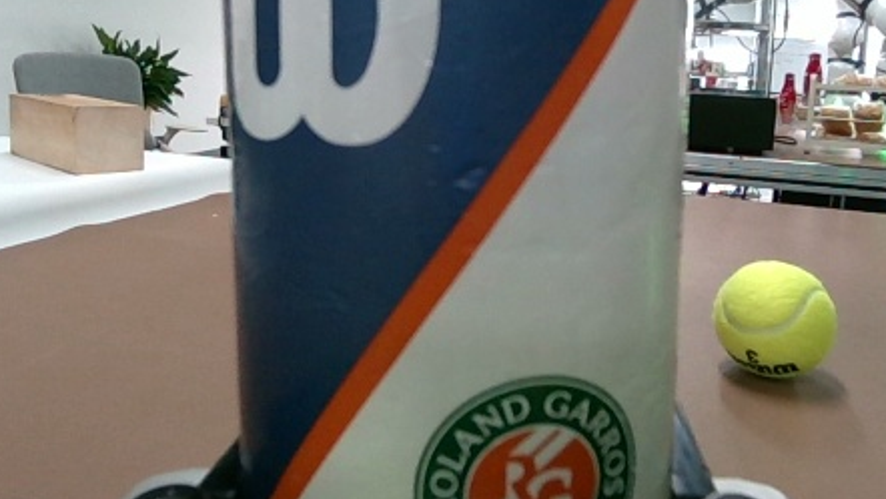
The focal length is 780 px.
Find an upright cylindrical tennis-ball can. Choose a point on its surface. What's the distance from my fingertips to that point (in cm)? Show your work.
Where the fingertips would meet: at (474, 456), depth ≈ 16.4 cm
Upright cylindrical tennis-ball can: at (458, 177), depth ≈ 9.0 cm
Forward = object depth − fingertip depth = 9.0 − 16.4 = -7.4 cm
Right of the fingertips ≈ 0.3 cm
Down from the fingertips ≈ -6.1 cm
Distance = √(forward² + right² + down²) = √((-7.4)² + 0.3² + (-6.1)²) = 9.6 cm
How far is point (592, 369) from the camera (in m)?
0.10
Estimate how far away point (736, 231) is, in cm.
86.7
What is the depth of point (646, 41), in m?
0.10
